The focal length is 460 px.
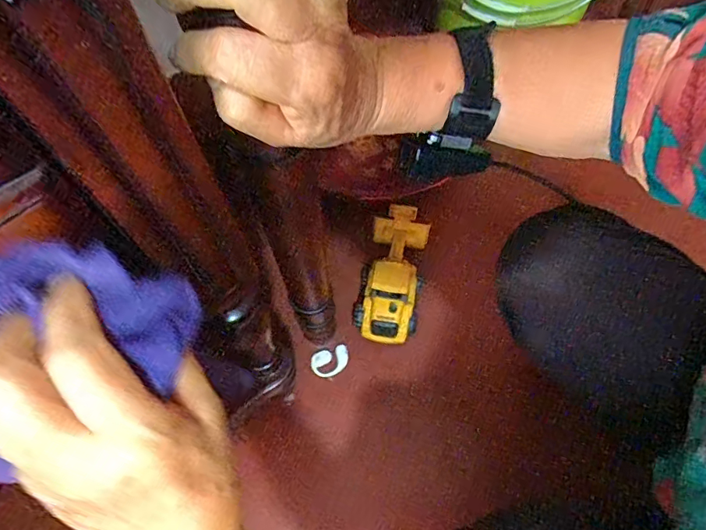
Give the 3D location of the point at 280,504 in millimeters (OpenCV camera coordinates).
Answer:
(-96, 321, 597)

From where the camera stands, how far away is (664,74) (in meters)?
0.298

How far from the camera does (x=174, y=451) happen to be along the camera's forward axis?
200mm

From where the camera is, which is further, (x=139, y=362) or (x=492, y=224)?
(x=492, y=224)

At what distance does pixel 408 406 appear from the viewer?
0.649 m

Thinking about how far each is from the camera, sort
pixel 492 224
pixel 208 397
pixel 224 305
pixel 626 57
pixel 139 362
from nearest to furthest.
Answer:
pixel 139 362 < pixel 208 397 < pixel 626 57 < pixel 224 305 < pixel 492 224

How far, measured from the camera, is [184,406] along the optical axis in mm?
224

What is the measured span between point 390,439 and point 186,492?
474mm

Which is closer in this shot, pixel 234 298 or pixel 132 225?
pixel 132 225

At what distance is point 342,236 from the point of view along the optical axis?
2.374 feet

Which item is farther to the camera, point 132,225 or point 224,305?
point 224,305

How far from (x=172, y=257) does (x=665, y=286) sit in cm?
55.9

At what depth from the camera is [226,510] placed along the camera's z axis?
0.732ft

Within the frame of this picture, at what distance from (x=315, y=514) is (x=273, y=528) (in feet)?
0.181

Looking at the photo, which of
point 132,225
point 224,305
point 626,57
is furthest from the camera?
point 224,305

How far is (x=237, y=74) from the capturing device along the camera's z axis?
22.7 cm

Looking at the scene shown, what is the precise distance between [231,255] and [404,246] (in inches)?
10.39

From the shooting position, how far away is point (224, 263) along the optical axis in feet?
2.052

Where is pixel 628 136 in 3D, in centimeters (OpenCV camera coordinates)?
(19.2, -8.8, 31.7)

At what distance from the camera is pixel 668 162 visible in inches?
12.08

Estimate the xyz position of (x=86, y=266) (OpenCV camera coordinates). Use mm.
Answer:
(-114, 2, 207)

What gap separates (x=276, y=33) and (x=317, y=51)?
0.86 inches

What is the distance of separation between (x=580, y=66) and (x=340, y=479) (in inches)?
21.90
